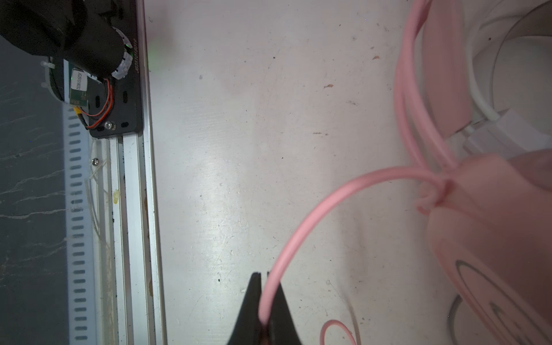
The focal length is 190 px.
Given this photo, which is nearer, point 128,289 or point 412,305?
point 412,305

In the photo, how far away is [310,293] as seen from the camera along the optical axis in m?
0.23

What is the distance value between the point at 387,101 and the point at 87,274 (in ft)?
1.42

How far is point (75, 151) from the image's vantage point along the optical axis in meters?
0.27

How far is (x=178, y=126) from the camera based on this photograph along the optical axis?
25.6cm

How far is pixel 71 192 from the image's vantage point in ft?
0.86

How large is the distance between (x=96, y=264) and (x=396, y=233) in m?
0.37

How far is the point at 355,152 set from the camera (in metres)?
0.23

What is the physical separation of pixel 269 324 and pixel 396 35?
1.005 feet

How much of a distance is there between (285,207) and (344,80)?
0.534 ft

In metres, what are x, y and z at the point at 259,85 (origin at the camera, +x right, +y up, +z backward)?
(-0.007, 0.103, -0.248)

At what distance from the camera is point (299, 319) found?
0.22 m

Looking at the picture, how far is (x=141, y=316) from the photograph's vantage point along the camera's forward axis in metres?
0.24

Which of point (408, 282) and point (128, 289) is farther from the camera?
point (128, 289)

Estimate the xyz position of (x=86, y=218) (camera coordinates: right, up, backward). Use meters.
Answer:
(-0.239, -0.058, -0.258)

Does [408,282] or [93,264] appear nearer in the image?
[408,282]

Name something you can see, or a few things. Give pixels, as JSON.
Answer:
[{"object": "pink cable", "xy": [388, 173]}]

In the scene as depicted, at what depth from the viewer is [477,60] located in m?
0.22
